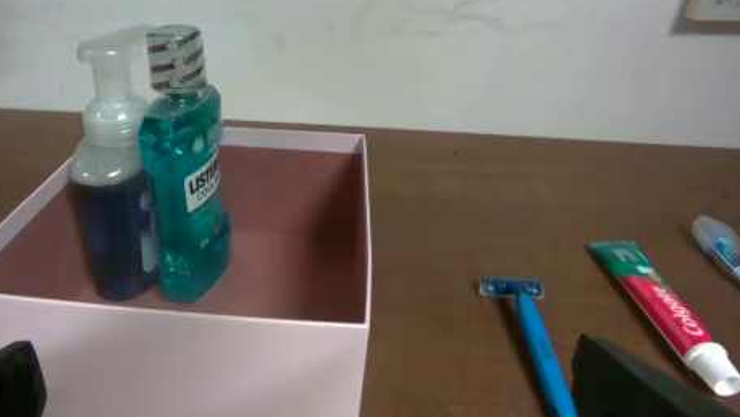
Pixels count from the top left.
Would moving the gripper 0.1 meters in its pointing direction leave it still before the blue mouthwash bottle at (181, 128)? Reply YES or NO.
Answer:
YES
How much lateral travel brings the tool tip in line with the blue mouthwash bottle at (181, 128)? A rough figure will do.
Answer:
Something like 0.07 meters to the left.
